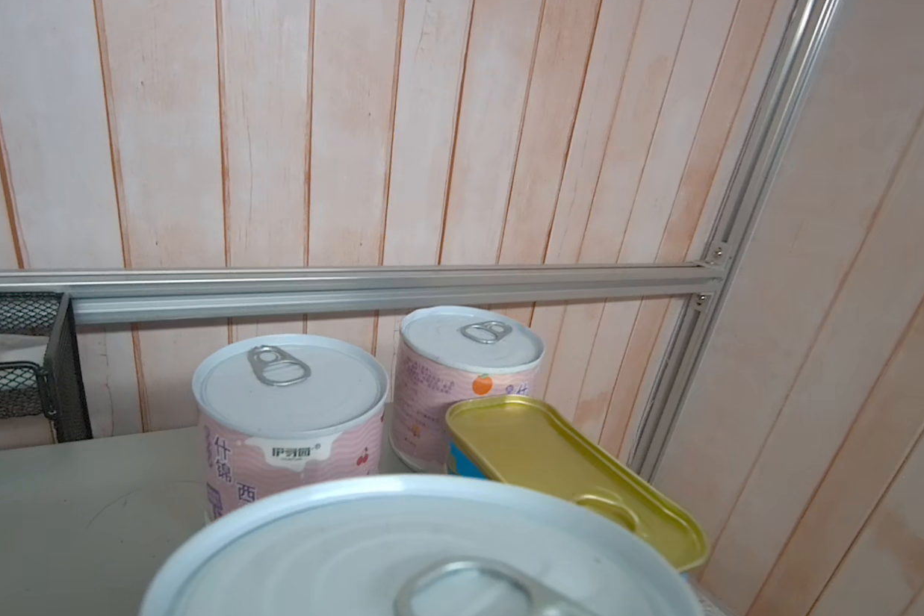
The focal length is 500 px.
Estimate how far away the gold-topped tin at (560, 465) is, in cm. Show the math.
Physical size ≈ 9.8 cm
Opposite edges: (446, 415), (698, 525)
Size in pixels = √((698 − 446)² + (525 − 415)²) = 275 px
Distance = focal length × physical size ÷ size in pixels = 500 × 9.8 ÷ 275 = 17.8 cm
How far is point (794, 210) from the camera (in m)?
0.614
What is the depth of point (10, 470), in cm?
22.5
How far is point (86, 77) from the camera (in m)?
0.334
